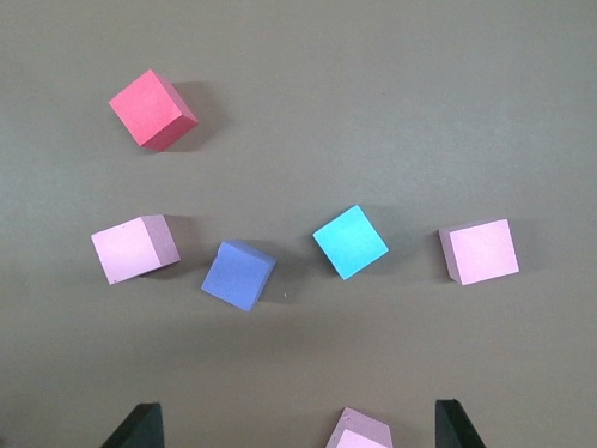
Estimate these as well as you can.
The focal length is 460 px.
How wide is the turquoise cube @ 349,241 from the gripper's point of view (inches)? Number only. 2.3
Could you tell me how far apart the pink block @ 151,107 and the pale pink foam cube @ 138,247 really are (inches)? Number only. 6.0
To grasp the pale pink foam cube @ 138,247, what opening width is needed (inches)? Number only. 2.3
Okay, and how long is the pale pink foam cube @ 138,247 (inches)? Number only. 3.2
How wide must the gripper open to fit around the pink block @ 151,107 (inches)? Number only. 2.6
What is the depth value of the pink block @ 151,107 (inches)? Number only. 19.5
